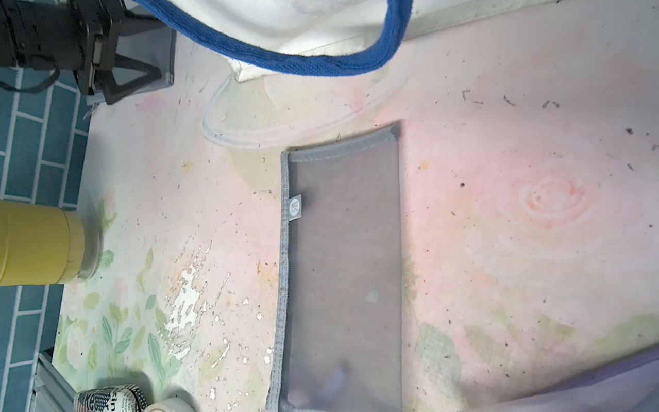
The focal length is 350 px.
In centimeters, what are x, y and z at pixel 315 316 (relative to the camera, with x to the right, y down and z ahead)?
(-1.3, 9.5, 30.9)

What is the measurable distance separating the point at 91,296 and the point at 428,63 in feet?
1.861

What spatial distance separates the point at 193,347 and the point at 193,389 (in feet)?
0.147

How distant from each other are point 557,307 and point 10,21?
0.472m

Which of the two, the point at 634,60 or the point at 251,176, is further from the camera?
the point at 251,176

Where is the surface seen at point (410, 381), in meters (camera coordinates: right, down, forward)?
(0.062, 0.127, 0.260)

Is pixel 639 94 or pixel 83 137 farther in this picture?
pixel 83 137

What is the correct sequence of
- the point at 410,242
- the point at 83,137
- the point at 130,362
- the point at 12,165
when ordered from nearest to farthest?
the point at 410,242, the point at 130,362, the point at 12,165, the point at 83,137

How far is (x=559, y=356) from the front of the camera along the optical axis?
0.218 meters

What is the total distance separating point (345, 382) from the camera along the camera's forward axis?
0.932ft

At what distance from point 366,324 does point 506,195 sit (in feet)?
0.458

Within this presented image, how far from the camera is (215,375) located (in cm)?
36.6

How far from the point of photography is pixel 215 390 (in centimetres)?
36.4

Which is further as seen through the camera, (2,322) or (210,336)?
(2,322)

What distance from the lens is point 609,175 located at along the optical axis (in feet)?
0.726

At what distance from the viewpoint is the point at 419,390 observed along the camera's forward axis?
10.09 inches

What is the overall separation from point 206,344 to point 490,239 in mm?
310

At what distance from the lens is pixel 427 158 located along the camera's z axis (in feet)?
0.915

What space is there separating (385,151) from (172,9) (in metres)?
0.178

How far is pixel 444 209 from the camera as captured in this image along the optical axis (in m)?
0.267

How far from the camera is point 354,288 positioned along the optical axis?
0.965 feet

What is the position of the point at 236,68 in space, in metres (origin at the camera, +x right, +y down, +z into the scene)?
(-0.103, -0.139, 0.393)

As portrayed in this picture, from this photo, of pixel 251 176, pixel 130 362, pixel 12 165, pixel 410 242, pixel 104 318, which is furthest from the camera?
pixel 12 165
